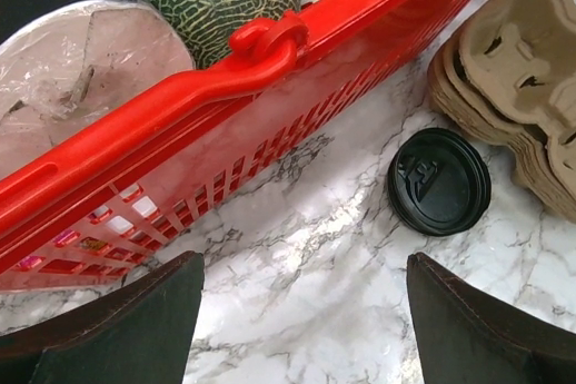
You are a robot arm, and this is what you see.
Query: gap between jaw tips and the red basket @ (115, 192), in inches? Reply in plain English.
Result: The Euclidean distance from the gripper fingertips to the red basket @ (115, 192) is 2.5 inches.
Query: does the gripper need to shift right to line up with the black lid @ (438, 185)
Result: yes
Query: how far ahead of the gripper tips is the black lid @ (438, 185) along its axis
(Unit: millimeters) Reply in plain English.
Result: Along the gripper's pointing direction, the black lid @ (438, 185) lies ahead of the fingertips by 179 millimeters.
